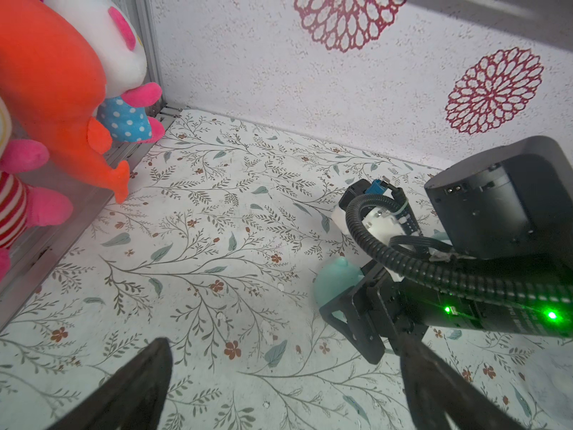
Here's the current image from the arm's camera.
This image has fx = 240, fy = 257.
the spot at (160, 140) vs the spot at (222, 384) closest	the spot at (222, 384)
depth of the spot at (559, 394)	299 mm
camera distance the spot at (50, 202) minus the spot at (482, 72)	-193 mm
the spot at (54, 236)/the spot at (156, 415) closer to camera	the spot at (156, 415)
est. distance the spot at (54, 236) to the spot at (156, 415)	352 mm
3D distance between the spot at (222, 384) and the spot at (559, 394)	417 mm
